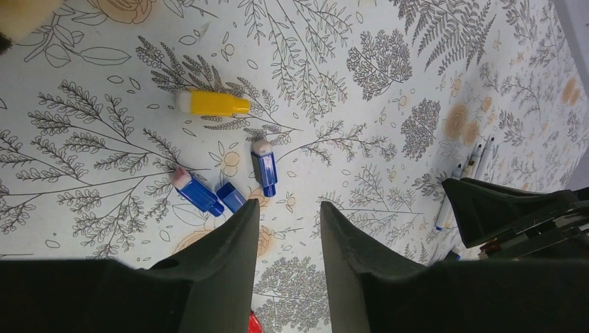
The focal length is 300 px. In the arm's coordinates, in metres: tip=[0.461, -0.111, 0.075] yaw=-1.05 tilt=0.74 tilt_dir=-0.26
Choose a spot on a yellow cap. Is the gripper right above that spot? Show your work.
Yellow cap: at (212, 103)
Spot straight below the gripper: (238, 166)
Offset right in the image ≈ -0.018 m
Offset up in the image ≈ 0.045 m
Image right, in the arm's axes = (cos(yaw), sin(yaw)) = (cos(-1.05), sin(-1.05)) = (0.498, -0.867)
Image up, in the arm's axes = (-sin(yaw), cos(yaw)) = (0.867, 0.498)
Move = offset right * image right + offset up * image up = -0.018 * (0.498, -0.867) + 0.045 * (0.867, 0.498) = (0.030, 0.038) m
New position = tip + move = (0.461, -0.111) + (0.030, 0.038) = (0.491, -0.073) m
Distance to move = sqrt(0.030^2 + 0.038^2) = 0.048 m
Lined up (within 0.02 m)? 0.048 >= 0.02, so no
